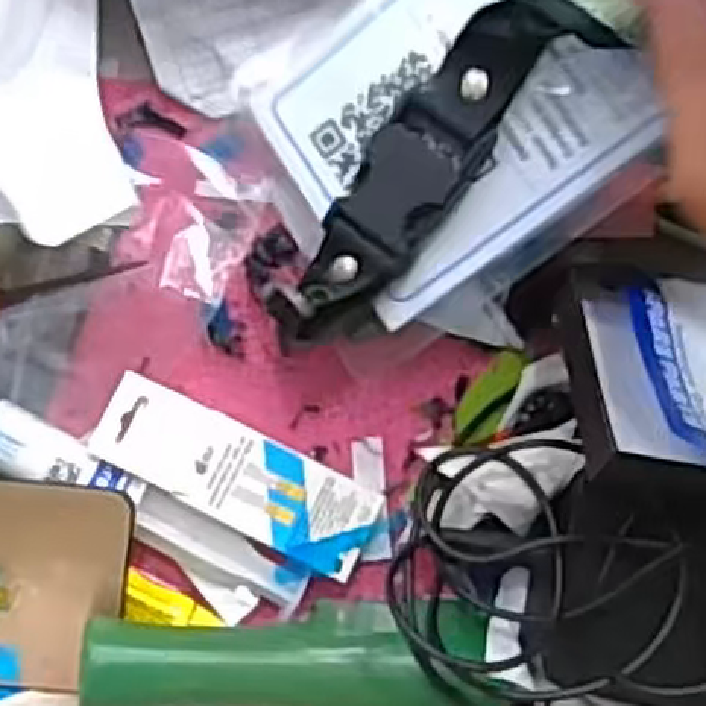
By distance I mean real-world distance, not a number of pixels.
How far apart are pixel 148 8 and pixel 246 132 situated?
2.03 inches

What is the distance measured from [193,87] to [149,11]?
0.093ft

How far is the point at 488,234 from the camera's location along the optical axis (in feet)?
1.155

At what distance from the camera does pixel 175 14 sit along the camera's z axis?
1.235 feet

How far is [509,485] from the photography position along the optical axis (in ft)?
1.256

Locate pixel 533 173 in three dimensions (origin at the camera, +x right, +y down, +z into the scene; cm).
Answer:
(5.5, -5.4, 34.5)

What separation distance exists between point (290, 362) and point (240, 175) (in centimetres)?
6.6

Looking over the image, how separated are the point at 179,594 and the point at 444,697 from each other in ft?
0.301

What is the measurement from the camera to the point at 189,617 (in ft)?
1.262

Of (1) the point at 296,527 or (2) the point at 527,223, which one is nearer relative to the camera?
(2) the point at 527,223

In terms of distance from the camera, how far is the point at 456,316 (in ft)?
1.280

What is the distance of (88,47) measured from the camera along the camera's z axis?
357 millimetres

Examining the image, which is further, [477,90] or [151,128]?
[151,128]

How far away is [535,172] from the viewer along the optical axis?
0.345 m

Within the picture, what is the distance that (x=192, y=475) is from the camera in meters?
0.377

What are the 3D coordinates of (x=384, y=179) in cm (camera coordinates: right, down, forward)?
(1.0, -5.4, 35.5)

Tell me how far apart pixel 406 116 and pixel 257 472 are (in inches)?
4.93

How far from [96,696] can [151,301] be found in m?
0.122

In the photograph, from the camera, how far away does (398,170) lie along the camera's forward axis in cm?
35.2

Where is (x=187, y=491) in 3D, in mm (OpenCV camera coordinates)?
(-54, 44, 377)
